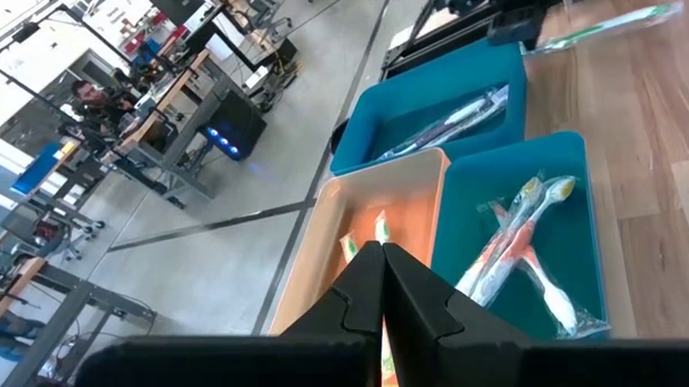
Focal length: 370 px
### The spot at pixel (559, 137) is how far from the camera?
It's 1 foot away.

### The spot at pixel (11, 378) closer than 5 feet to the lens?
nope

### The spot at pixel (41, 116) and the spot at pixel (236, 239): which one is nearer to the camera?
It looks like the spot at pixel (236, 239) is nearer.

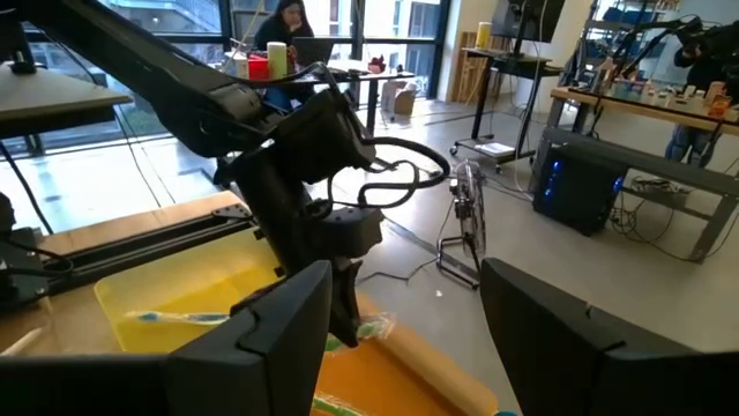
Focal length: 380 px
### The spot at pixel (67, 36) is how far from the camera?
It's 1 foot away.

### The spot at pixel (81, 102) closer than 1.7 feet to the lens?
nope

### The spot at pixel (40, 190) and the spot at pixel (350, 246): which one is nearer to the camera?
It looks like the spot at pixel (350, 246) is nearer.

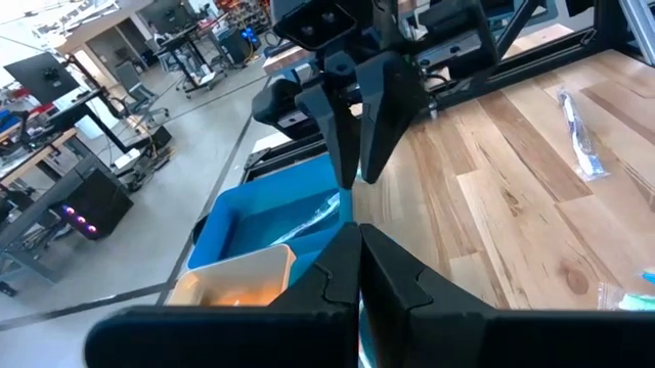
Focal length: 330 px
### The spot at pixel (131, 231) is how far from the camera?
It's 10 feet away.

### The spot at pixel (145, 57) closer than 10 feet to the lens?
nope

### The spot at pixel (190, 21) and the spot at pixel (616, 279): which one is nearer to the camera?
It looks like the spot at pixel (616, 279) is nearer.

